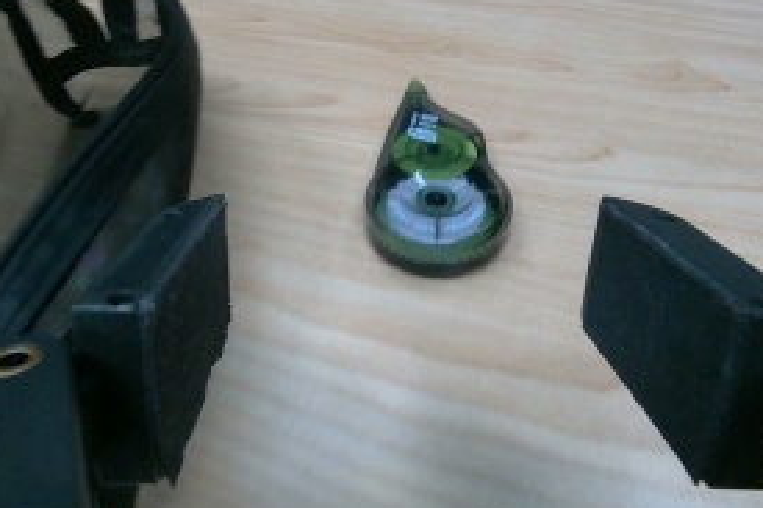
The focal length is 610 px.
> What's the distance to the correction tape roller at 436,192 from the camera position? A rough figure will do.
0.20 m
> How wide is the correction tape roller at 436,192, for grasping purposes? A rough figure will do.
0.05 m
